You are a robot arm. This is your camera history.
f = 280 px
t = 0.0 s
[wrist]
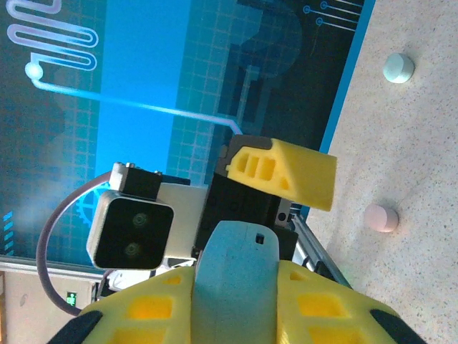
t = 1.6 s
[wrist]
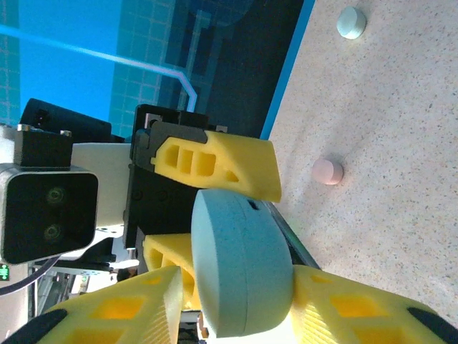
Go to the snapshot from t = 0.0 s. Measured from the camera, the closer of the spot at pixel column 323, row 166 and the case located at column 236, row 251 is the case located at column 236, row 251.
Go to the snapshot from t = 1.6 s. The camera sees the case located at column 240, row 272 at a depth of 3.1 in.
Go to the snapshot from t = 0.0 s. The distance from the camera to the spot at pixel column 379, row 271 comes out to 18.1 in.
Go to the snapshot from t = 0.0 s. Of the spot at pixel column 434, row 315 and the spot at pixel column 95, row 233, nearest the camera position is the spot at pixel column 95, row 233.
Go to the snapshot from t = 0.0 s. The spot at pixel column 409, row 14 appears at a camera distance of 19.6 in.
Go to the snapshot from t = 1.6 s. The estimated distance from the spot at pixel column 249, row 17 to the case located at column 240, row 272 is 28.9 in.
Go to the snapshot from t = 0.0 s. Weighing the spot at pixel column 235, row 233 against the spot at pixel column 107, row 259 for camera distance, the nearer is the spot at pixel column 235, row 233.
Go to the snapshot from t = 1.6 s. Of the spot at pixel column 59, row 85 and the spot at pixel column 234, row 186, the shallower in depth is the spot at pixel column 234, row 186.
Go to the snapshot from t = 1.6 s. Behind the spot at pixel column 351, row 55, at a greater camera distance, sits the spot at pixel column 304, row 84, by 5.1 in.
